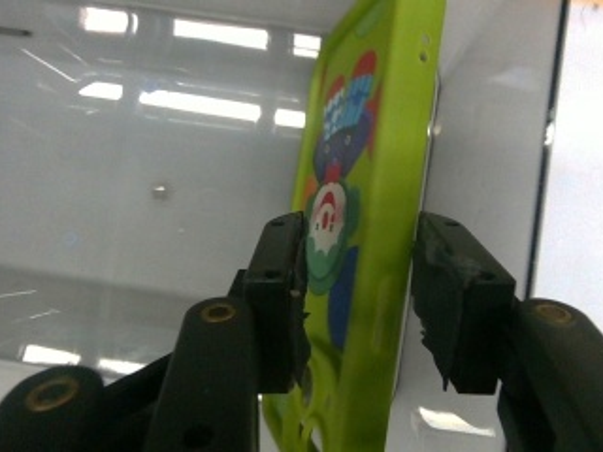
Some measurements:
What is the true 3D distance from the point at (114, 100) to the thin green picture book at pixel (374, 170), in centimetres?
14.1

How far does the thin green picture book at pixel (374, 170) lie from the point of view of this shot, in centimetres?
9.0

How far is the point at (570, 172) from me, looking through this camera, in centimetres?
16.8

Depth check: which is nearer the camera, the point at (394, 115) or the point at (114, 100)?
point at (394, 115)

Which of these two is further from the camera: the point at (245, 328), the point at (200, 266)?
point at (200, 266)

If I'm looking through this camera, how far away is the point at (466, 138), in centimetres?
17.1

